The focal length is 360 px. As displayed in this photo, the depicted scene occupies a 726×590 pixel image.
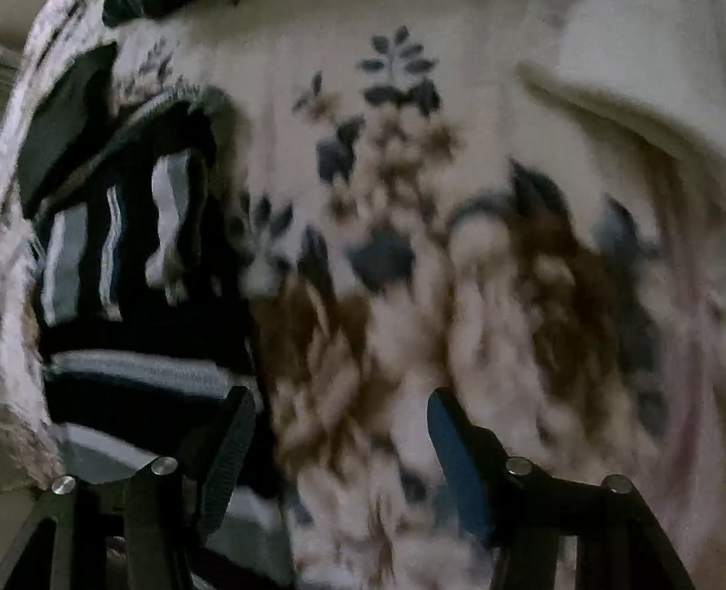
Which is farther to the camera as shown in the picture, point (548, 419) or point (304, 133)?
point (304, 133)

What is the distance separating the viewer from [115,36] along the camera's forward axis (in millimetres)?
416

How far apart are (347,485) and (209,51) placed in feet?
1.629

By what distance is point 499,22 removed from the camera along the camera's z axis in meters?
0.230

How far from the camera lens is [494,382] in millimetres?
248

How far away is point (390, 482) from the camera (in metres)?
0.272

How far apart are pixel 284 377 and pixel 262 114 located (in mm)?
252

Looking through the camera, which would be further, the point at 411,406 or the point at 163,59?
the point at 163,59

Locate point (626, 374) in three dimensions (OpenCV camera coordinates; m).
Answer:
(0.196, 0.058, 0.210)

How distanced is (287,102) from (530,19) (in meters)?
0.241

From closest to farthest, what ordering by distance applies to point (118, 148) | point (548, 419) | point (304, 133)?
1. point (548, 419)
2. point (304, 133)
3. point (118, 148)

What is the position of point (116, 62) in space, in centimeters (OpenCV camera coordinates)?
(-41.7, -40.4, 41.3)

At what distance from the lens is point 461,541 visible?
250mm

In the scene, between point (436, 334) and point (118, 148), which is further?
point (118, 148)

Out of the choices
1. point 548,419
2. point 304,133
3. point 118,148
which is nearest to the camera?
point 548,419

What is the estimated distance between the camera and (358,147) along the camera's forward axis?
28.2 cm

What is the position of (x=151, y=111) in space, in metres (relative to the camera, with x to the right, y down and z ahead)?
(-0.259, -0.229, 0.348)

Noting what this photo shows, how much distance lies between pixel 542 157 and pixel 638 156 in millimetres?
82

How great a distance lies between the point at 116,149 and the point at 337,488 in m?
0.505

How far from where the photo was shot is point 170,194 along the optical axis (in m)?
0.293

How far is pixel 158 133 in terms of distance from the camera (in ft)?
1.122

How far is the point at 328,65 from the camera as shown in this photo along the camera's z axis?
0.288 m

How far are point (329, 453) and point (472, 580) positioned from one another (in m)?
0.188
